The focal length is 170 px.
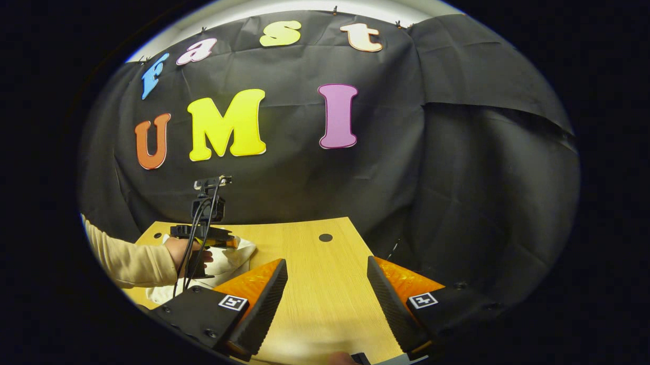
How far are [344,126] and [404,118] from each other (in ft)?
1.04

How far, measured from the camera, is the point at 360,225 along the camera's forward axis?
2.879ft

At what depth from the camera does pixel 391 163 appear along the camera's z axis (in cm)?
77.5

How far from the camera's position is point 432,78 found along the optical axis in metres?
0.52

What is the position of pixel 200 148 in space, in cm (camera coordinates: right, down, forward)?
(-54.3, -17.1, 56.9)

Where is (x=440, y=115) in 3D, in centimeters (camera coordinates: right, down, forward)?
(51.4, -34.4, 56.6)

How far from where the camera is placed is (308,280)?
42.3 cm

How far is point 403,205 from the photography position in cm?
83.5

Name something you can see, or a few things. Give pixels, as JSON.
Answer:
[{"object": "cream sleeve", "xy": [126, 257]}]

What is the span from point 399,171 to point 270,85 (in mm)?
751

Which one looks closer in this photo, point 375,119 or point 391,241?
point 375,119

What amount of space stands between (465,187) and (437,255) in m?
0.37

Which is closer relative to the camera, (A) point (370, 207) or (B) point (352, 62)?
(B) point (352, 62)

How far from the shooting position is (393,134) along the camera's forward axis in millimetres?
725

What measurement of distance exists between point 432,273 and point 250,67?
4.462 feet

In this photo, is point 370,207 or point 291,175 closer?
point 291,175

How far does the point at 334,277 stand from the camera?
435mm

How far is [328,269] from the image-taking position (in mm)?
474
